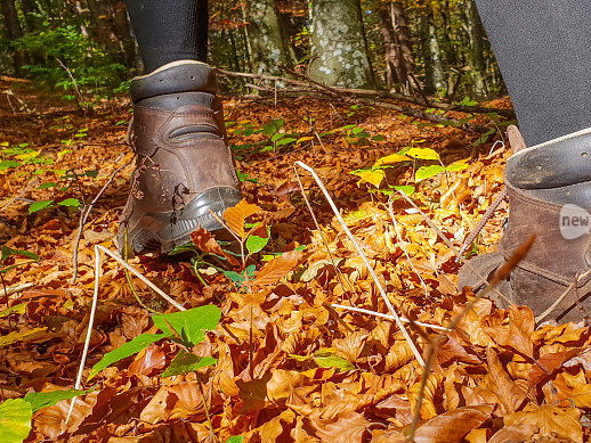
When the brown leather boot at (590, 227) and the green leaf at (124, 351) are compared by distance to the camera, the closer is the green leaf.
